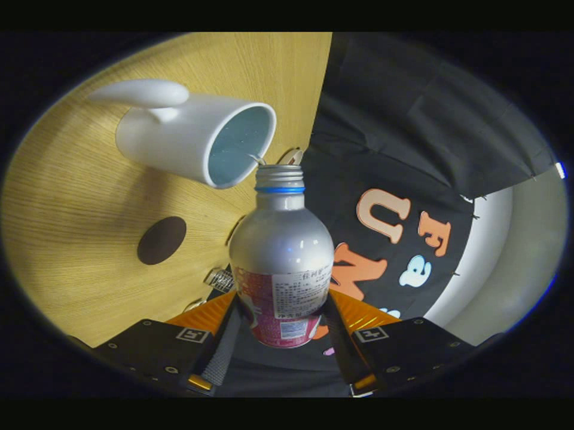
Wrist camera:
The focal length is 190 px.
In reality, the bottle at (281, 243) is 6.0cm wide.
